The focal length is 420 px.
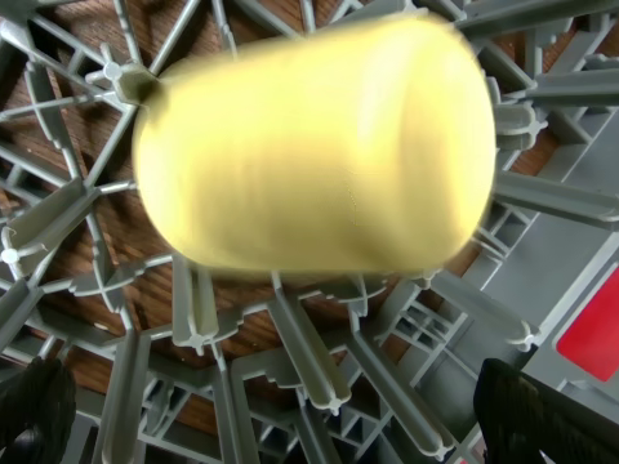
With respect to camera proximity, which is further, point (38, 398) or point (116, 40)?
point (116, 40)

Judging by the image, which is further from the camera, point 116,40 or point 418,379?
point 418,379

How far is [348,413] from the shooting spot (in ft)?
0.796

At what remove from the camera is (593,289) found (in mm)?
198

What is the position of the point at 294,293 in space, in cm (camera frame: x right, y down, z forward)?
(-0.8, 3.1, 20.9)

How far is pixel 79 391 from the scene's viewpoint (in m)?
0.205

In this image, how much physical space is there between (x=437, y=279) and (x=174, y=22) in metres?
0.161

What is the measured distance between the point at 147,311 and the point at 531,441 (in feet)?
0.571

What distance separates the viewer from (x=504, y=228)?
0.803ft

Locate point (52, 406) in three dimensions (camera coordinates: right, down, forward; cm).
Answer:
(-5.4, 3.7, 8.3)

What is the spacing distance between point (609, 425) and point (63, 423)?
103mm

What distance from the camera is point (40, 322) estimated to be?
17.7 cm

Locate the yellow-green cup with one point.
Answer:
(312,142)

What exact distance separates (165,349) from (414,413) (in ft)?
0.401

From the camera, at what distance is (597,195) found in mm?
155

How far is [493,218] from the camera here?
23.3 centimetres

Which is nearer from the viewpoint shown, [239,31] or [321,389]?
[321,389]

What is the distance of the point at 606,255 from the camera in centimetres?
19.9
